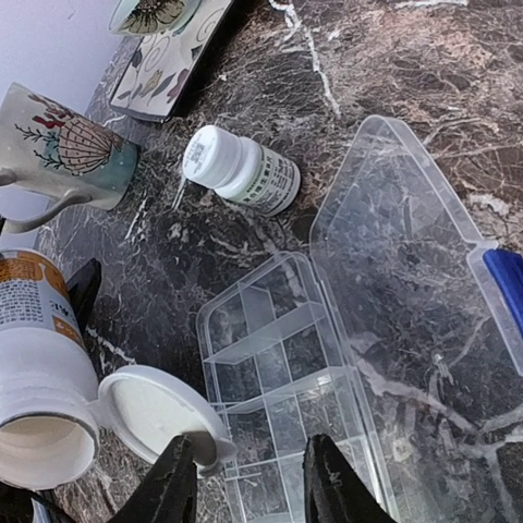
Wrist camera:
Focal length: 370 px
If the shell-patterned mug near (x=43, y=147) must leave the photo by the nearest side, which way does it travel, right or left?
=> Left
If someone behind the camera can't find the small white-capped bottle near (x=245, y=173), should I say check to the left or right of the shell-patterned mug?
=> Right
